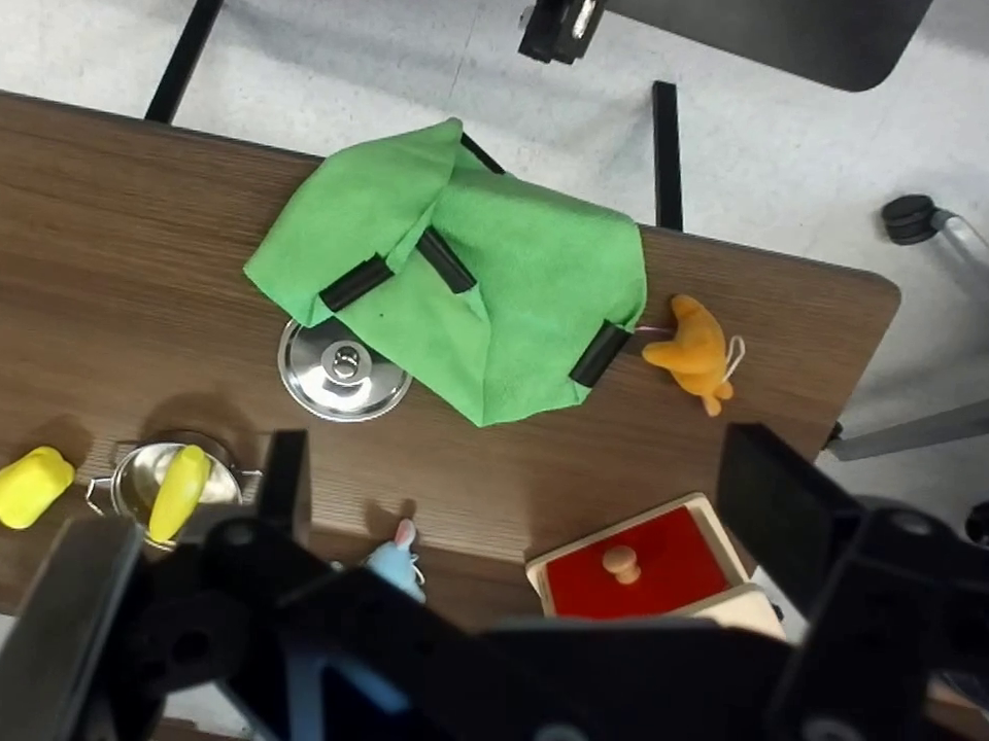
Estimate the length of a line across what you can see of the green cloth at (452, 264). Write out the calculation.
Real size ≈ 20.6 cm
Opposite edges: (307, 181), (589, 342)
Apparent size = √((589 - 307)² + (342 - 181)²) = 325 px
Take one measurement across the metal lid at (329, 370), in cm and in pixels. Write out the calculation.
Real size ≈ 9.2 cm
Opposite edges: (282, 334), (384, 412)
Apparent size = √((384 - 282)² + (412 - 334)²) = 128 px
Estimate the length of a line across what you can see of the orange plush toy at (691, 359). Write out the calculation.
Real size ≈ 4.2 cm
Opposite edges: (675, 380), (719, 327)
Apparent size = √((719 - 675)² + (380 - 327)²) = 69 px
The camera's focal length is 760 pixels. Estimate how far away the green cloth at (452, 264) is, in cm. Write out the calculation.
Distance from the camera = focal length · real size / apparent size = 760 · 20.6 / 325 = 48.2 cm
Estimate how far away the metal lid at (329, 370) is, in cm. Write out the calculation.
Distance from the camera = focal length · real size / apparent size = 760 · 9.2 / 128 = 54.6 cm
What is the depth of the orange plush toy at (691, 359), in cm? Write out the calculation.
Distance from the camera = focal length · real size / apparent size = 760 · 4.2 / 69 = 46.3 cm
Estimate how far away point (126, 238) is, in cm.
50.8
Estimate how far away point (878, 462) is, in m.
1.294
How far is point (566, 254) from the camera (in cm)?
45.9
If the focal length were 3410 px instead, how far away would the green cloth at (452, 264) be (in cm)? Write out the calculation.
Distance from the camera = focal length · real size / apparent size = 3410 · 20.6 / 325 = 216.1 cm
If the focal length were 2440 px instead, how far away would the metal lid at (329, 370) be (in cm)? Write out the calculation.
Distance from the camera = focal length · real size / apparent size = 2440 · 9.2 / 128 = 175.4 cm
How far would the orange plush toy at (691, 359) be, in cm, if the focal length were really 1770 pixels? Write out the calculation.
Distance from the camera = focal length · real size / apparent size = 1770 · 4.2 / 69 = 107.7 cm
